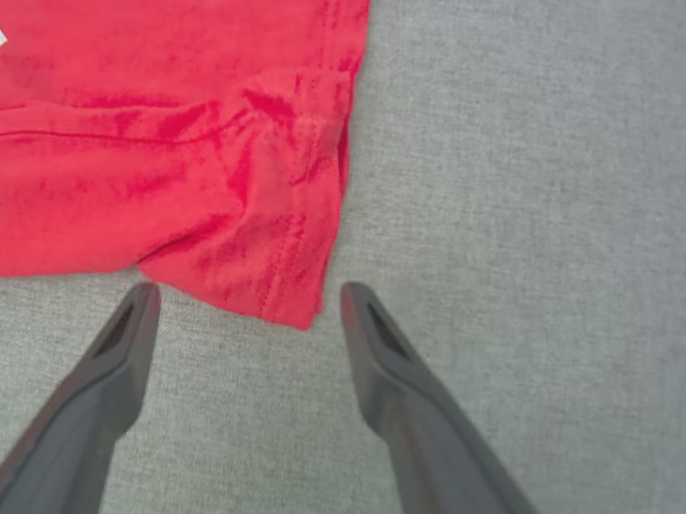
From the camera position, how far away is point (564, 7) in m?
0.219

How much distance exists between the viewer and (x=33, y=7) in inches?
6.67

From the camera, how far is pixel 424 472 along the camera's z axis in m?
0.071

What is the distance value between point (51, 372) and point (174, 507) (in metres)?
0.067

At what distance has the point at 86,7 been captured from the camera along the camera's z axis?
0.174 meters

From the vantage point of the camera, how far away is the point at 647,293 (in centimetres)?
19.7

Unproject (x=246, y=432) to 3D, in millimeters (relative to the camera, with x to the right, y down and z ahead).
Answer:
(-34, 63, 159)

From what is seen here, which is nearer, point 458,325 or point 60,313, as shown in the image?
point 60,313

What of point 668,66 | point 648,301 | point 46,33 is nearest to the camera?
point 46,33

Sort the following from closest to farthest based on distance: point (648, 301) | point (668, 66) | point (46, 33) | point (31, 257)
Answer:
point (31, 257), point (46, 33), point (648, 301), point (668, 66)

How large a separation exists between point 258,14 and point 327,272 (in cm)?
10.9

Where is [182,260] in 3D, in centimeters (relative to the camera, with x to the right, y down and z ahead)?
(-5.4, 0.1, 14.7)

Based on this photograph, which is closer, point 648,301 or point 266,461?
point 266,461

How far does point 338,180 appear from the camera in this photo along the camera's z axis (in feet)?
0.550

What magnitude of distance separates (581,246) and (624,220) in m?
0.022

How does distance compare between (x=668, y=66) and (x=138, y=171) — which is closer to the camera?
(x=138, y=171)

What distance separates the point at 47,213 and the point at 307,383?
113mm

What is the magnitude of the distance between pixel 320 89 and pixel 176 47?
0.063 metres

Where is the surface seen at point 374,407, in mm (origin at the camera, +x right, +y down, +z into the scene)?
(6, 28, 88)

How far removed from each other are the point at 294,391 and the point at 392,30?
5.92 inches

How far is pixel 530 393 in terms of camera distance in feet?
0.592

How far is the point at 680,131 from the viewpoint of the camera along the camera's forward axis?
0.217 metres

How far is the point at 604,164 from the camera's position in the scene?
20.4 cm
